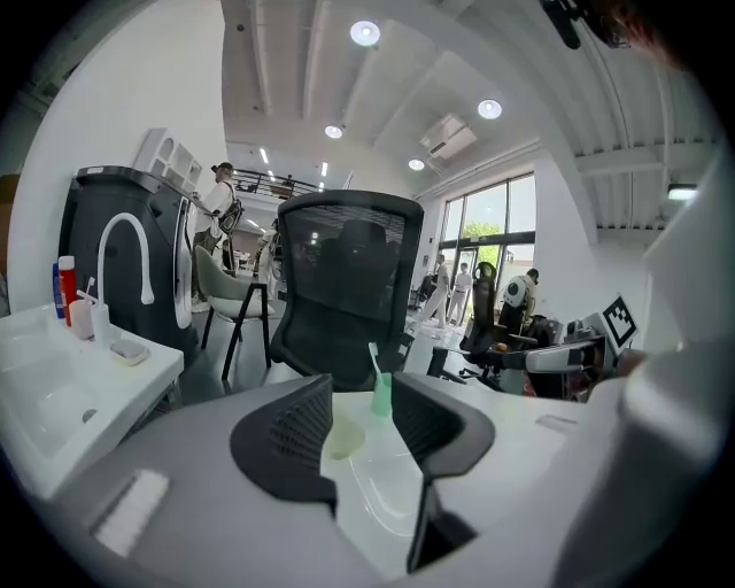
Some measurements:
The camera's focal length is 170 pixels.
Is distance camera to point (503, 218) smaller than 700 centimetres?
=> yep
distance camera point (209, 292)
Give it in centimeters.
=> 79 centimetres
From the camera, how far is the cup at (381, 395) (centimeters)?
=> 36 centimetres
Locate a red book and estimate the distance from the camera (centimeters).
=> not in the image
